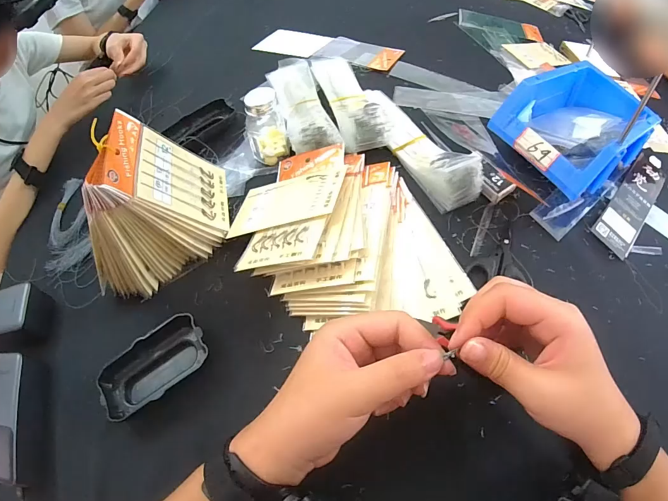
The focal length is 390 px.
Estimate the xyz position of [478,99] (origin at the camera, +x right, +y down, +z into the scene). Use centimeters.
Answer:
(17.5, -20.0, 44.7)

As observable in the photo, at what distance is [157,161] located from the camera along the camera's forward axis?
29.1 cm

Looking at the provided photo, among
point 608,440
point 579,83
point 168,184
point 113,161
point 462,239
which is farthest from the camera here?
point 579,83

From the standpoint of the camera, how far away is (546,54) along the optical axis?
1.676ft

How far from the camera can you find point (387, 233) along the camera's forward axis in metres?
0.322

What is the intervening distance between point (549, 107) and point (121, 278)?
500mm

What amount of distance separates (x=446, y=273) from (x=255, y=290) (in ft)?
0.535

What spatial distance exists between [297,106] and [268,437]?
0.364 m

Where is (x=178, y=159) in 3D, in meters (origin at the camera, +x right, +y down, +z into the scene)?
(-0.137, -0.084, 0.319)

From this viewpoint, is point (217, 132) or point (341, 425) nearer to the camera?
point (341, 425)

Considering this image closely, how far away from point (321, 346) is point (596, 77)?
46.9cm

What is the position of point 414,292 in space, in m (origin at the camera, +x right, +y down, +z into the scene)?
(0.063, 0.032, 0.299)

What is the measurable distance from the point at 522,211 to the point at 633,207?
152 mm

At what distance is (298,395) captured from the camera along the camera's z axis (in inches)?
8.20

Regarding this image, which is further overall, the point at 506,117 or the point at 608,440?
the point at 506,117

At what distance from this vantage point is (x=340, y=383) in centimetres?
20.1

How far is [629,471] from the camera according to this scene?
0.160m

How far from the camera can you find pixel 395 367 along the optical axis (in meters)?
0.198

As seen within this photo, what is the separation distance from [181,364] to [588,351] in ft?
0.994

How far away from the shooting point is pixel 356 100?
431 millimetres

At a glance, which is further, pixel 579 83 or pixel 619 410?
pixel 579 83

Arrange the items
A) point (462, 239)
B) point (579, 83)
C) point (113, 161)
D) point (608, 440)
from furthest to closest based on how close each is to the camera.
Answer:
point (579, 83) → point (462, 239) → point (113, 161) → point (608, 440)

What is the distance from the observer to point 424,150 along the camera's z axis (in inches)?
15.03
